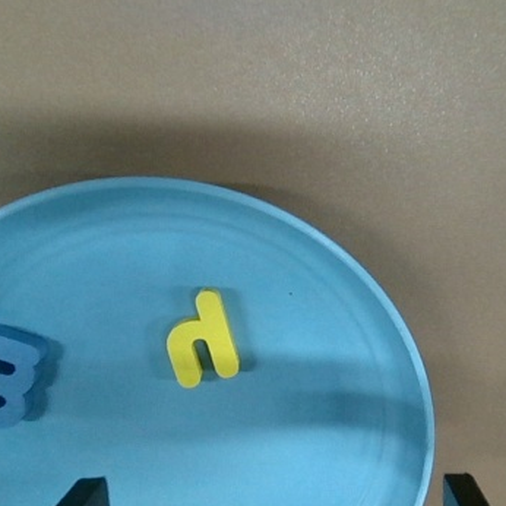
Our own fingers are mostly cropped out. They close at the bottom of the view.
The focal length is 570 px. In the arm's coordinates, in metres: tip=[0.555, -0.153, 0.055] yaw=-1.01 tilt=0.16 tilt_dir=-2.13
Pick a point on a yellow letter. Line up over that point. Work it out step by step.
Yellow letter: at (209, 326)
Going straight down, the gripper lands at: (274, 394)
Gap right in the image ~ -0.023 m
Gap up in the image ~ 0.031 m
Image right, in the arm's axes = (cos(yaw), sin(yaw)) = (cos(-1.01), sin(-1.01)) = (0.532, -0.847)
Image up, in the arm's axes = (-sin(yaw), cos(yaw)) = (0.847, 0.532)
Move = gap right * image right + gap up * image up = -0.023 * (0.532, -0.847) + 0.031 * (0.847, 0.532) = (0.014, 0.036) m
Goal = tip + move = (0.555, -0.153) + (0.014, 0.036) = (0.569, -0.117) m
Distance to move = sqrt(0.014**2 + 0.036**2) = 0.039 m
Lined up before the move (within 0.02 m)? 0.039 >= 0.02, so no
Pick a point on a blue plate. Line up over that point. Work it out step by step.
Blue plate: at (268, 486)
Going straight down, the gripper lands at: (274, 394)
Gap right in the image ~ -0.004 m
Gap up in the image ~ -0.040 m
Image right, in the arm's axes = (cos(yaw), sin(yaw)) = (cos(-1.01), sin(-1.01)) = (0.532, -0.847)
Image up, in the arm's axes = (-sin(yaw), cos(yaw)) = (0.847, 0.532)
Move = gap right * image right + gap up * image up = -0.004 * (0.532, -0.847) + (-0.040) * (0.847, 0.532) = (-0.036, -0.018) m
Goal = tip + move = (0.555, -0.153) + (-0.036, -0.018) = (0.519, -0.171) m
Distance to move = sqrt((-0.036)**2 + (-0.018)**2) = 0.040 m
Lined up before the move (within 0.02 m)? 0.040 >= 0.02, so no
